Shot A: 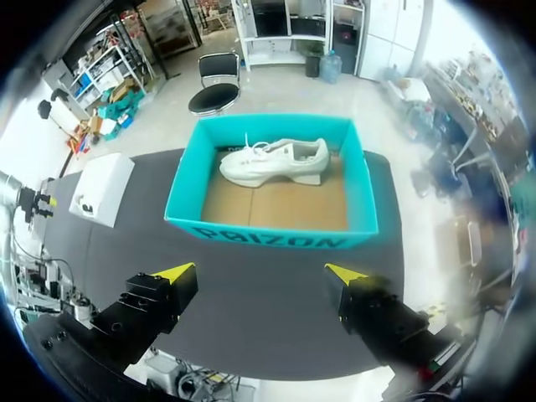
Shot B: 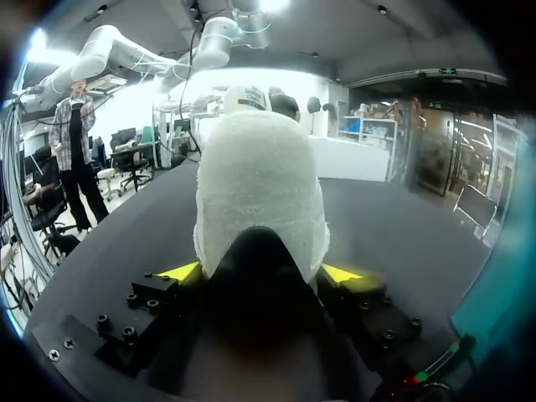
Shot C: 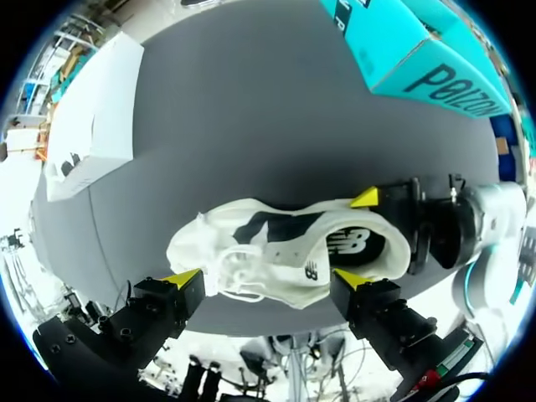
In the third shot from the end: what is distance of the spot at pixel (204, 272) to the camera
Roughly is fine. about 42 centimetres
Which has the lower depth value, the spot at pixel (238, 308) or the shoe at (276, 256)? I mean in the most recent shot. the shoe at (276, 256)
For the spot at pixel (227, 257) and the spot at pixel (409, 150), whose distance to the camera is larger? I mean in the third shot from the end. the spot at pixel (409, 150)
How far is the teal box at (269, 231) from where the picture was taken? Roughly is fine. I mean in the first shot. about 28 centimetres
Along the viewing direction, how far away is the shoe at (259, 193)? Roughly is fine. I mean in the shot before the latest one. about 8 centimetres
